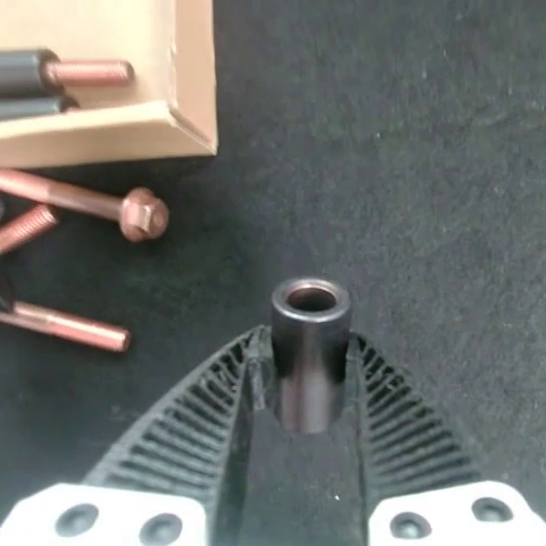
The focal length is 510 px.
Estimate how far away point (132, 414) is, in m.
0.21
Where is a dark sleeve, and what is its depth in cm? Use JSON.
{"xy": [309, 319], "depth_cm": 11.8}
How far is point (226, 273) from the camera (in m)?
0.20
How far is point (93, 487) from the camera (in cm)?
7.9
